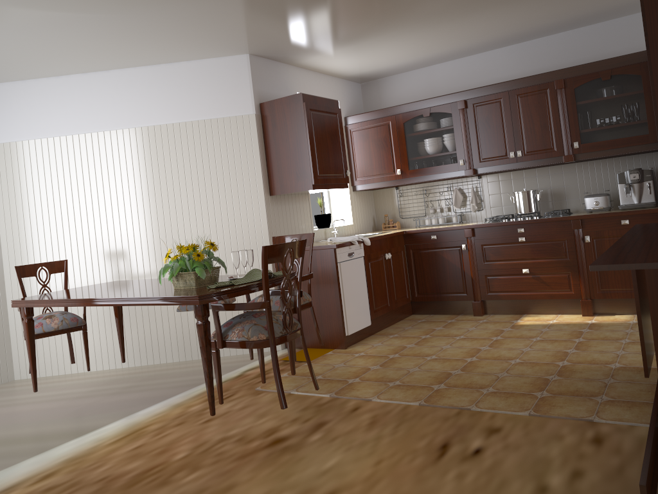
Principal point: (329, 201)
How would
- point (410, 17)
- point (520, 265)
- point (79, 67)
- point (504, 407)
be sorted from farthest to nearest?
point (520, 265), point (79, 67), point (410, 17), point (504, 407)

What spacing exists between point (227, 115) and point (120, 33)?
1086 mm

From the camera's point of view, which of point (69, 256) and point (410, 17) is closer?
point (410, 17)

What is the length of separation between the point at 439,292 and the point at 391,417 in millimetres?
2517

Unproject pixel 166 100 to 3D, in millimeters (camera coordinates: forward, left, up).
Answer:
(4705, 1344, 840)

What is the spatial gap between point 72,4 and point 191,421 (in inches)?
98.3

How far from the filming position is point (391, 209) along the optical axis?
6142 mm

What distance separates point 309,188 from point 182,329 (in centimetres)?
156

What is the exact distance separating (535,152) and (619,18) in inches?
53.7

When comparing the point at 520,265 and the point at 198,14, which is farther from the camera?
the point at 520,265

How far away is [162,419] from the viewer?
3.26 meters

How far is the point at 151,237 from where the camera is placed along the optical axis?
4.67 metres

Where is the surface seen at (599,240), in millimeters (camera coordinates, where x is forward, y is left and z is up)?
(4525, -2152, -308)

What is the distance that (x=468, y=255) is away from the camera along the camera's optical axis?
16.7 feet

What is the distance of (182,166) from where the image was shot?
4679 mm

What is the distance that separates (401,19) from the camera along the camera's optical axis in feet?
14.1

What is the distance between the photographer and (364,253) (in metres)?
4.76

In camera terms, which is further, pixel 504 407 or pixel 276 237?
pixel 276 237

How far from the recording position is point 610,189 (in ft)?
16.3

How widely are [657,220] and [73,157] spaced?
464cm

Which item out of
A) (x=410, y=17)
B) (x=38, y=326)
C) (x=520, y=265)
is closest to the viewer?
(x=38, y=326)

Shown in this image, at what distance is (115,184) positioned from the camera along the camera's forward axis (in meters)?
4.69

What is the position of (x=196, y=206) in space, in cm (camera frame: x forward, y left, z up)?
(467, 109, -4)
